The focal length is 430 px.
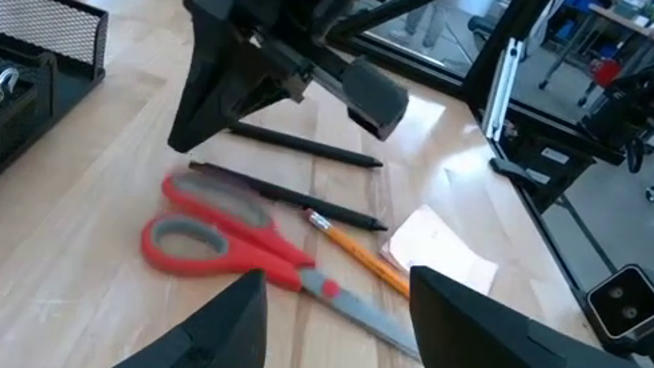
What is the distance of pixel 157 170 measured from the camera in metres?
0.27

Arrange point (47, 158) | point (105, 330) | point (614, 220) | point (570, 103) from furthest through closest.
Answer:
point (570, 103) → point (614, 220) → point (47, 158) → point (105, 330)

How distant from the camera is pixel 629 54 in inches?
161.22

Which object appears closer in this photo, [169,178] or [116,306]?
[116,306]

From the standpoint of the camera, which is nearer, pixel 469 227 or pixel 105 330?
pixel 105 330

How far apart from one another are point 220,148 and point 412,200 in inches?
6.46

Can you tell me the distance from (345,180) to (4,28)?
280mm

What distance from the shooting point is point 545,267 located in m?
0.37

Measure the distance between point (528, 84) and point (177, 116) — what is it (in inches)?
200.21

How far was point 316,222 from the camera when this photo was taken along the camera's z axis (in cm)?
28.6

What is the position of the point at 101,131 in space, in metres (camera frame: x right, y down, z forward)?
(-0.150, -0.035, 0.277)

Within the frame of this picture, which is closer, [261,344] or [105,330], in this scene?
[261,344]

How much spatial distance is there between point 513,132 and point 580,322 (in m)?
0.41

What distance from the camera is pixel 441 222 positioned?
1.154 feet

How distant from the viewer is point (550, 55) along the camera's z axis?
196.14 inches

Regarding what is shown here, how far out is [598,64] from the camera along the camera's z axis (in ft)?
15.02

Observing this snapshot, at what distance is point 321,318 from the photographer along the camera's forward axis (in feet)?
0.75

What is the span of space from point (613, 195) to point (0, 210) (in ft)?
12.42

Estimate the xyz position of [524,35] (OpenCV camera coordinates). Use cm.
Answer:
(26.7, -20.2, 61.6)

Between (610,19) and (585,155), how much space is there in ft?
14.37

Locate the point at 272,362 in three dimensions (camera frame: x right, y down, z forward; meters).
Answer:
(-0.026, 0.083, 0.196)

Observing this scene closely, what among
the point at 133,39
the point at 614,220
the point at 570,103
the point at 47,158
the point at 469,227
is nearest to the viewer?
the point at 47,158

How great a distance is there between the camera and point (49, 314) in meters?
0.17
